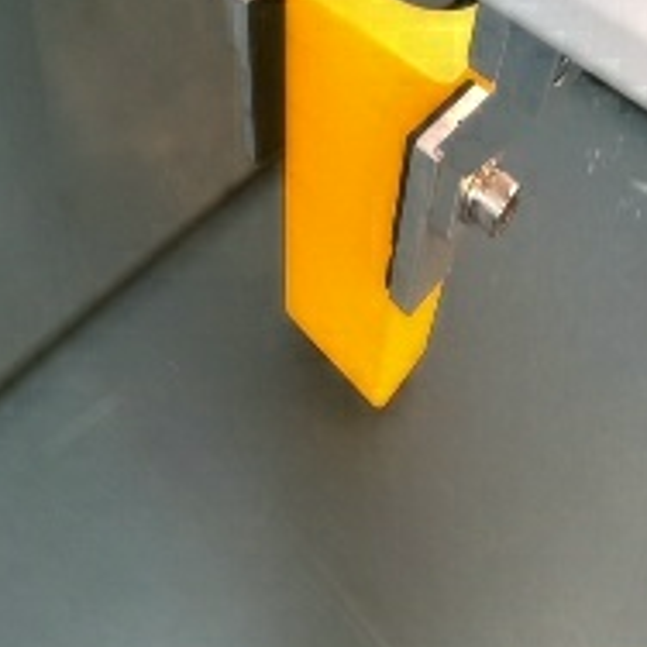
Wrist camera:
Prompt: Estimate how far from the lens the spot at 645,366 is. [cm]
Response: Close to 21.7 cm.

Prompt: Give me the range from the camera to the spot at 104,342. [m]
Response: Roughly 0.206 m from the viewpoint.

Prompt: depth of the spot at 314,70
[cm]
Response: I'd estimate 13.3 cm.

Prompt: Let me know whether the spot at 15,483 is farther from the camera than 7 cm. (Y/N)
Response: Y

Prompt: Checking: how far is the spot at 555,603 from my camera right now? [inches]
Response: I'd say 6.8 in.

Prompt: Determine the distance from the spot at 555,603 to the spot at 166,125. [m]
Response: That's roughly 0.193 m.

